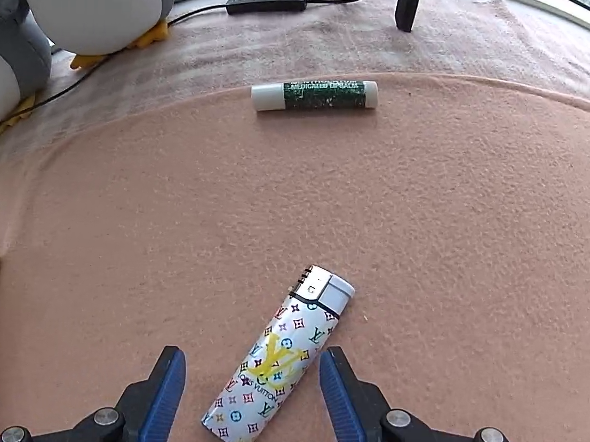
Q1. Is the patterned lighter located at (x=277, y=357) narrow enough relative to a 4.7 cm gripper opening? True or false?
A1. true

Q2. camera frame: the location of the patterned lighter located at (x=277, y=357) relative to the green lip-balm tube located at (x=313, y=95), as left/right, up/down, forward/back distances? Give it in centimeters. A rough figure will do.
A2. left 2 cm, then down 13 cm, then back 3 cm

